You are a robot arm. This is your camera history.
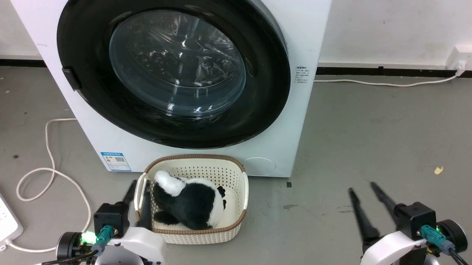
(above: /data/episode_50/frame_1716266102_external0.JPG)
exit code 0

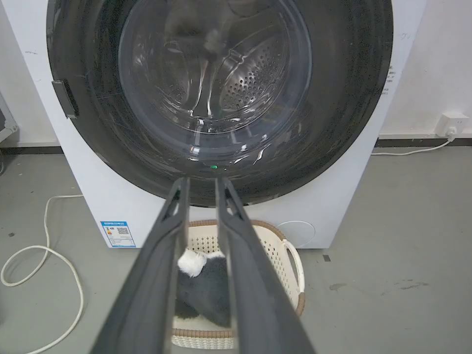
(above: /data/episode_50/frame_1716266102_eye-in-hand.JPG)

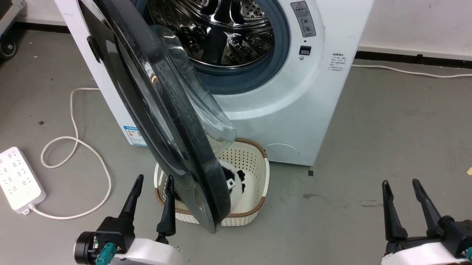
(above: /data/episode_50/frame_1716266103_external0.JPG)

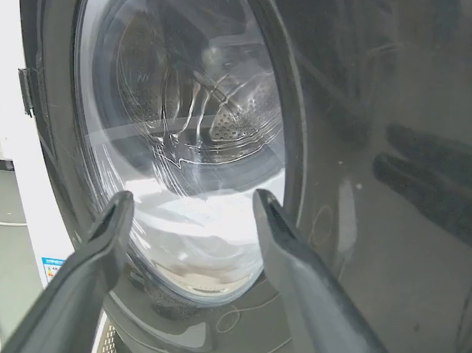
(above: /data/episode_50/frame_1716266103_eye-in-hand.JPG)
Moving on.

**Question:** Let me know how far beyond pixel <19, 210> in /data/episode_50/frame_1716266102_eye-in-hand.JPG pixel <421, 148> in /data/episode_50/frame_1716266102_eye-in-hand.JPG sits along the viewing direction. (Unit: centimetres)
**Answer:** ~32.7 cm

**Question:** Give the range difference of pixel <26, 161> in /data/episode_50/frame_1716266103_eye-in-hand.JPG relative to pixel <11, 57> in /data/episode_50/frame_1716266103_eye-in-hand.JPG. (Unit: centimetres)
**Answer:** ~7.6 cm

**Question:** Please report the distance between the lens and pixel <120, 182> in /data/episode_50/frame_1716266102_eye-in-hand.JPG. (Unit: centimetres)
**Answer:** ~49.4 cm

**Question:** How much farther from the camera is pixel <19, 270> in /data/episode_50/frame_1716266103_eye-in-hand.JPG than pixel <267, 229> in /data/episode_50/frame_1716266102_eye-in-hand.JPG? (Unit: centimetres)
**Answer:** 9.4 cm

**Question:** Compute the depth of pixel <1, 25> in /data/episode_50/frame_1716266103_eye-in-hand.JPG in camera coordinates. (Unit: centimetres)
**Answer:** ~34.3 cm

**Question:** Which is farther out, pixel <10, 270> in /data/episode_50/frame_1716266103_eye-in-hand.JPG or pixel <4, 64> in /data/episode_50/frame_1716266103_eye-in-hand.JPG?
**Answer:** pixel <10, 270> in /data/episode_50/frame_1716266103_eye-in-hand.JPG

